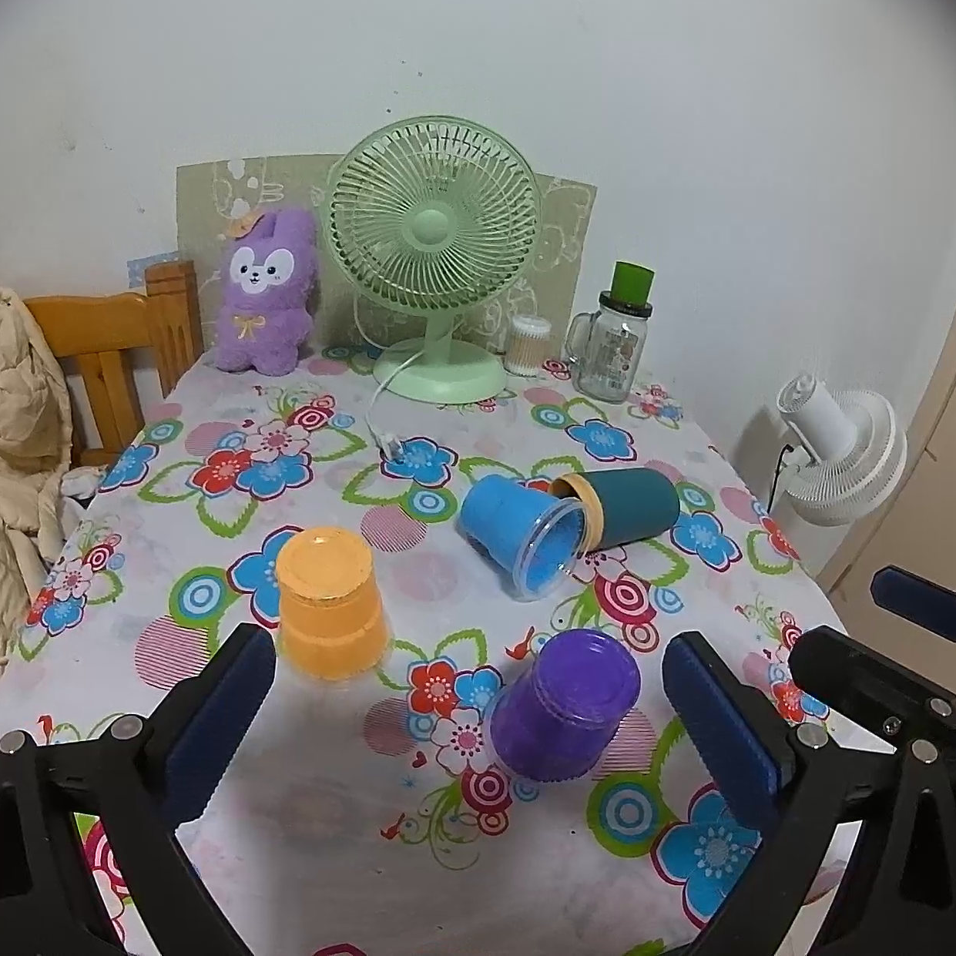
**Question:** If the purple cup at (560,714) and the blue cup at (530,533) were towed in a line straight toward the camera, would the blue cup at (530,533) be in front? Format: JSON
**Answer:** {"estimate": "no"}

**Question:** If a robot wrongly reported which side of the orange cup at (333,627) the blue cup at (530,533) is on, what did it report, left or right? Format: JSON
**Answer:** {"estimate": "left"}

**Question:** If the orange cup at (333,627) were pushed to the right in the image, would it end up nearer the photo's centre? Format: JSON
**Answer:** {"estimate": "yes"}

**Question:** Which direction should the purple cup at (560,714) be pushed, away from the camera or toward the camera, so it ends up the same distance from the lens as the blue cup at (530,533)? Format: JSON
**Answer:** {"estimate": "away from the camera"}

